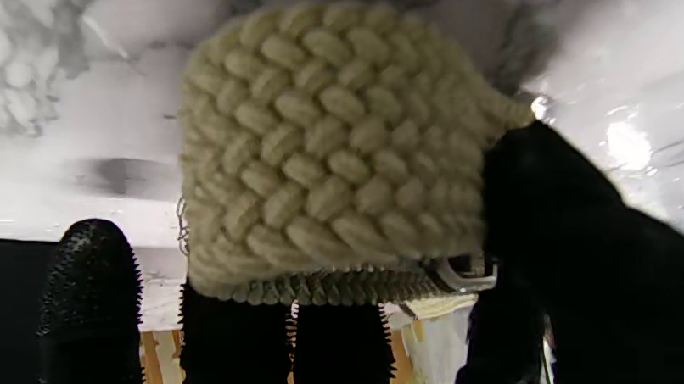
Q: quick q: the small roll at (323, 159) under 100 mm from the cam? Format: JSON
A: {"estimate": true}
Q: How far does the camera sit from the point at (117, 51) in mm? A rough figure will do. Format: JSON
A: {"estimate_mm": 76}
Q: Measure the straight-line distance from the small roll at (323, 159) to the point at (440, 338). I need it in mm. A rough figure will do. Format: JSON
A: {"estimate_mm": 1340}
